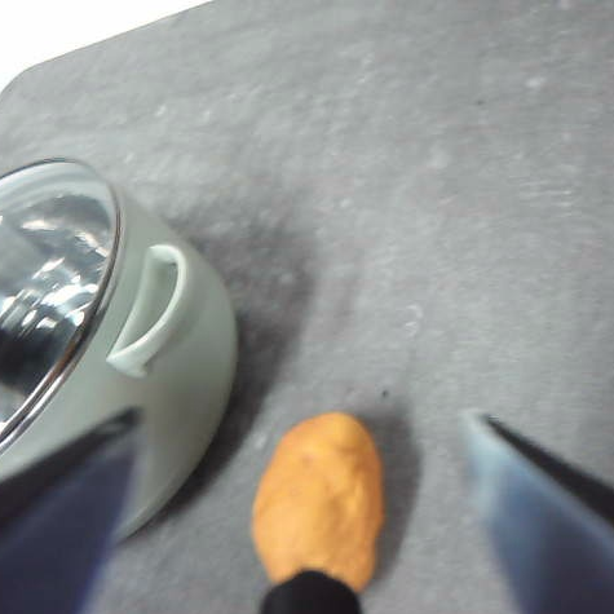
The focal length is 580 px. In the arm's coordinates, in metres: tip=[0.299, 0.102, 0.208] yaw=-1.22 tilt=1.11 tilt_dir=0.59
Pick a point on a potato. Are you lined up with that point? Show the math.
Potato: pixel (321, 499)
Going straight down, the gripper lands at: (475, 610)
Error right in the picture ≈ -0.055 m
Error up in the picture ≈ 0.042 m
Picture right, in the arm's axes = (cos(yaw), sin(yaw)) = (cos(-1.22), sin(-1.22)) = (0.344, -0.939)
Picture up, in the arm's axes = (-sin(yaw), cos(yaw)) = (0.939, 0.344)
Move = error right × picture right + error up × picture up = -0.055 × (0.344, -0.939) + 0.042 × (0.939, 0.344) = (0.021, 0.066) m
Goal = tip + move = (0.299, 0.102) + (0.021, 0.066) = (0.320, 0.168) m
Distance to move = √(0.021² + 0.066²) = 0.069 m
Lined up (within 0.02 m)? 0.069 ≥ 0.02, so no
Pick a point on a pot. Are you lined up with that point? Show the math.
Pot: pixel (188, 363)
Going straight down, the gripper lands at: (475, 610)
Error right in the picture ≈ -0.130 m
Error up in the picture ≈ 0.127 m
Picture right, in the arm's axes = (cos(yaw), sin(yaw)) = (cos(-1.22), sin(-1.22)) = (0.344, -0.939)
Picture up, in the arm's axes = (-sin(yaw), cos(yaw)) = (0.939, 0.344)
Move = error right × picture right + error up × picture up = -0.130 × (0.344, -0.939) + 0.127 × (0.939, 0.344) = (0.075, 0.166) m
Goal = tip + move = (0.299, 0.102) + (0.075, 0.166) = (0.374, 0.268) m
Distance to move = √(0.075² + 0.166²) = 0.182 m
Lined up (within 0.02 m)? 0.182 ≥ 0.02, so no
